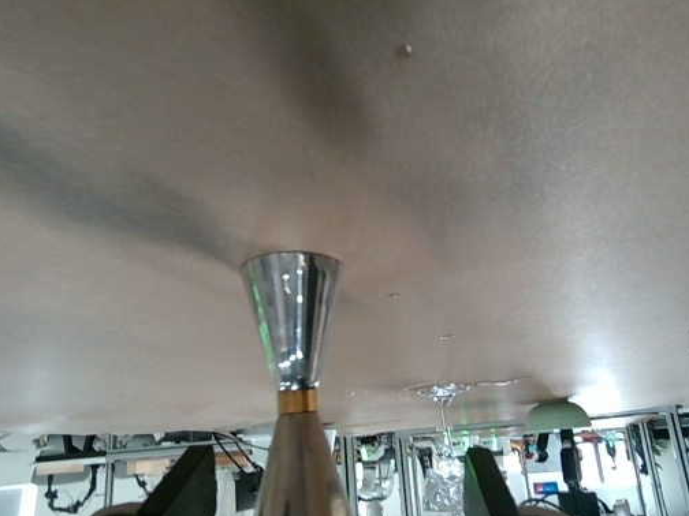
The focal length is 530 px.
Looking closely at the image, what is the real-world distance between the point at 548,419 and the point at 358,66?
3.437 ft

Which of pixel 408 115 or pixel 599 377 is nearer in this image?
pixel 408 115

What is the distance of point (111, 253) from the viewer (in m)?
0.19

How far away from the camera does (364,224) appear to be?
0.18 metres

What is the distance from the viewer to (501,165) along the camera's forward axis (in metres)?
0.14

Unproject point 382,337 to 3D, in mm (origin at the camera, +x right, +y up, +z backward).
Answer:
(25, -52, -343)

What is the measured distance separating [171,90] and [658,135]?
11.8cm

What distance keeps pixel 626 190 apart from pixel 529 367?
1.314 ft

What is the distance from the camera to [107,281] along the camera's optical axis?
21.3 cm

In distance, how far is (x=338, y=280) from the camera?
0.21m

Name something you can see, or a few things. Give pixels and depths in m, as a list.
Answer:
- jigger [287,324]: 0.201 m

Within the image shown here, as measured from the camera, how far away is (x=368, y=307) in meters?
0.27

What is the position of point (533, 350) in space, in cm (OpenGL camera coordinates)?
(15.7, -7.6, -42.8)

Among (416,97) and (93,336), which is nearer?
(416,97)

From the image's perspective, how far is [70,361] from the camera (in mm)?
349

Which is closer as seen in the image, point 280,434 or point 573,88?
point 573,88

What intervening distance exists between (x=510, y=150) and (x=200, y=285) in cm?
14.2

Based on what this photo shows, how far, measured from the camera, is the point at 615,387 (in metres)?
0.82
